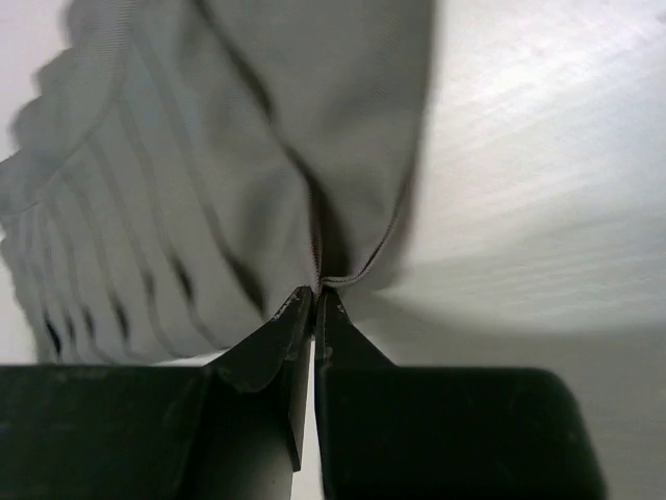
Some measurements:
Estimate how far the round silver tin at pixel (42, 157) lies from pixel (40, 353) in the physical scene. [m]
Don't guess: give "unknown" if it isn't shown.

unknown

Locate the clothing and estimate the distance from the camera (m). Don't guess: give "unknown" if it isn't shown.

(209, 156), 0.186 metres

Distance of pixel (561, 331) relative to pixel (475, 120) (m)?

0.071

